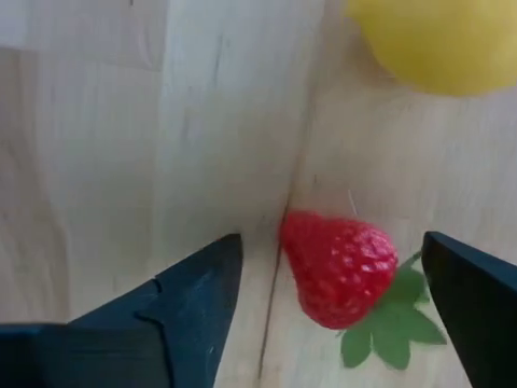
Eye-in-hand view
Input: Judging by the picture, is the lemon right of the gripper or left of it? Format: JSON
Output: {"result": "right"}
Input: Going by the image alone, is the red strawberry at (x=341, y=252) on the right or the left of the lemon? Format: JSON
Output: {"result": "left"}
